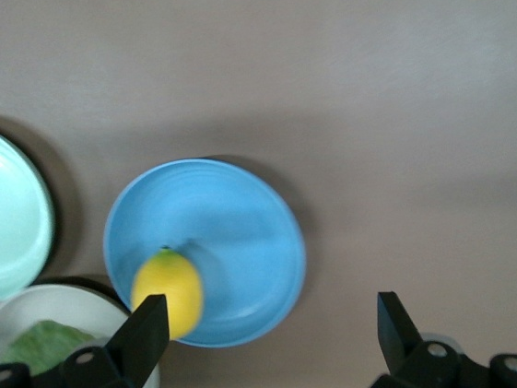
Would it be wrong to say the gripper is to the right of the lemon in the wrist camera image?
no
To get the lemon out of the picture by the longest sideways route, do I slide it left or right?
right
